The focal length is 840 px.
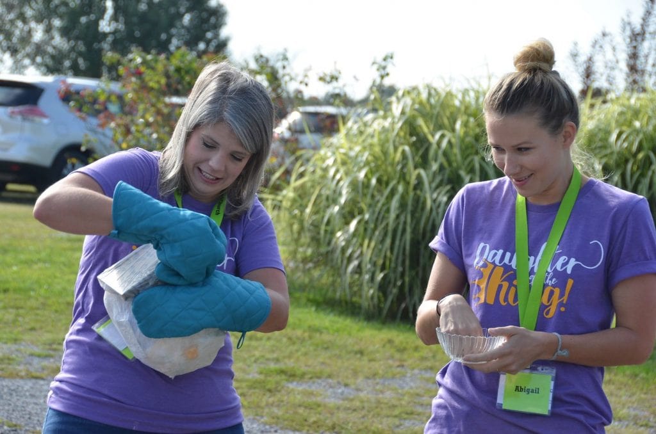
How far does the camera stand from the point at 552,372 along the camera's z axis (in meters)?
2.09

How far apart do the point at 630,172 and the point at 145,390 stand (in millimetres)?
5304

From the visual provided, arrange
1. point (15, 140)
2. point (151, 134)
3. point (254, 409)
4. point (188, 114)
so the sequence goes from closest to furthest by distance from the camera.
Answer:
point (188, 114) → point (254, 409) → point (151, 134) → point (15, 140)

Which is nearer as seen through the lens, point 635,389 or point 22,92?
point 635,389

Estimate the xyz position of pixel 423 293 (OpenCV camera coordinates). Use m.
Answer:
(0.71, 0.57, 6.27)

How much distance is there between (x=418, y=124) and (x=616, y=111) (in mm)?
1799

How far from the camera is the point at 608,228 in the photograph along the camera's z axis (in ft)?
6.89

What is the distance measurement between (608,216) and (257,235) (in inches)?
36.5

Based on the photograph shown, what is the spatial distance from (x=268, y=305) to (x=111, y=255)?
1.42 feet

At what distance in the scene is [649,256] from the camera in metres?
2.06

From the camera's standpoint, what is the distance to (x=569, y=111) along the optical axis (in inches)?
86.7

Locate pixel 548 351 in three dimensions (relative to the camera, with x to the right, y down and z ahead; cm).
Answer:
(53, 33, 204)

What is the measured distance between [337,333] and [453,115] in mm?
2031

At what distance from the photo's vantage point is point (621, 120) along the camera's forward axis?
7.02 metres

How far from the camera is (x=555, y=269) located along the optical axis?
6.93 feet

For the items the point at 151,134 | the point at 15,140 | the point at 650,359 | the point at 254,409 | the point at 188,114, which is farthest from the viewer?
the point at 15,140

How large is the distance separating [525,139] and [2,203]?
1223 cm

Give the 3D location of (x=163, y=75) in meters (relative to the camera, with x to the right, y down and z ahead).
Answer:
(-1.79, -1.54, 9.16)

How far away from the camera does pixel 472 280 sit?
2238mm

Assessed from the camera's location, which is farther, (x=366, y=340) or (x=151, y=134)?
(x=151, y=134)

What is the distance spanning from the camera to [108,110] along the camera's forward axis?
990 centimetres

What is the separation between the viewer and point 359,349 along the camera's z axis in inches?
221

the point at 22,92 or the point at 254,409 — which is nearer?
the point at 254,409
